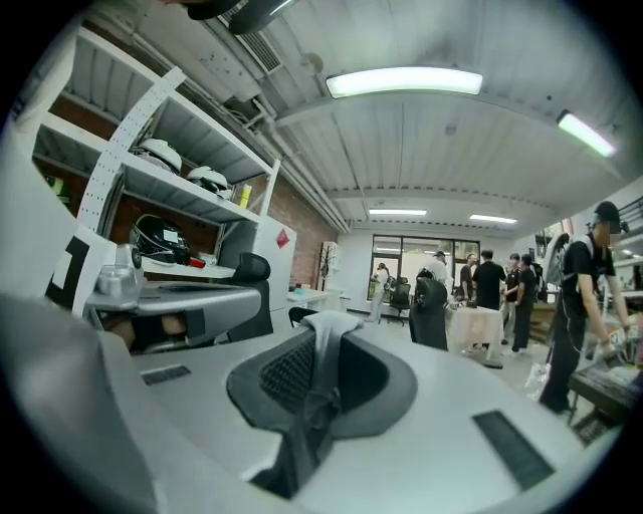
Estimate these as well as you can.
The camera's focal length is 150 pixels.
the cloth at (322, 373) camera distance (meters) = 0.1
point (422, 172) z-depth (meters) = 2.0
viewer distance to point (413, 157) (meters) = 1.8
deeper object, point (452, 264) vs point (293, 202) = point (452, 264)
